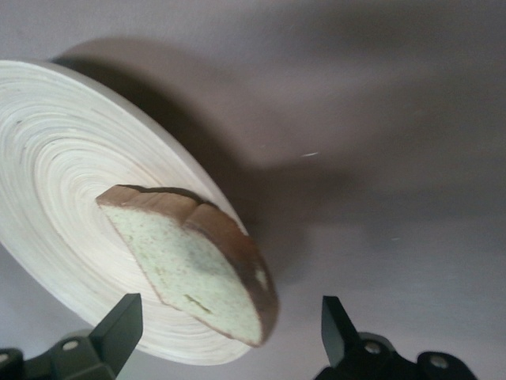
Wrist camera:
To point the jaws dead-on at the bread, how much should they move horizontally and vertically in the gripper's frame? You point straight at the bread after moving 0.020 m left and 0.009 m up.
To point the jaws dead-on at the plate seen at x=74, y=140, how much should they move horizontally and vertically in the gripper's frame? You point straight at the plate after moving 0.122 m left and 0.090 m up.
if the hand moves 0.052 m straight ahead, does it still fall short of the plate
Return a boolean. True
